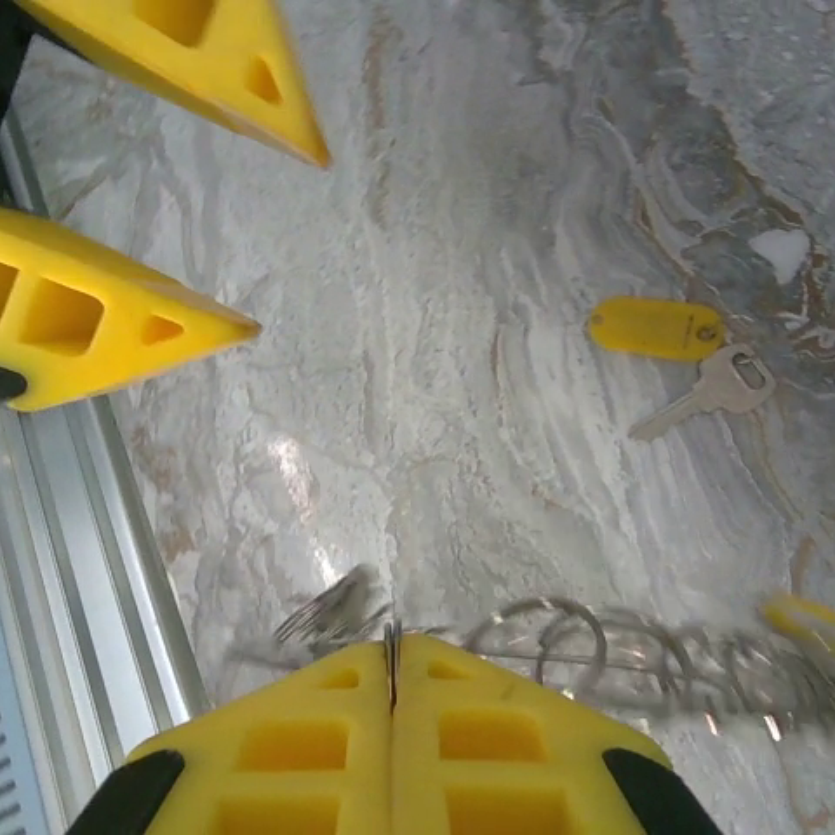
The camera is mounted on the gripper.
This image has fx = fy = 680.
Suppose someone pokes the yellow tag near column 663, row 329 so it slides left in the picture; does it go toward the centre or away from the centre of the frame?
Toward the centre.
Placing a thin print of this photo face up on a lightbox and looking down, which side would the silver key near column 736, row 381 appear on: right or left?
Right.
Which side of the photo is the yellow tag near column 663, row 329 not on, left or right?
Left.
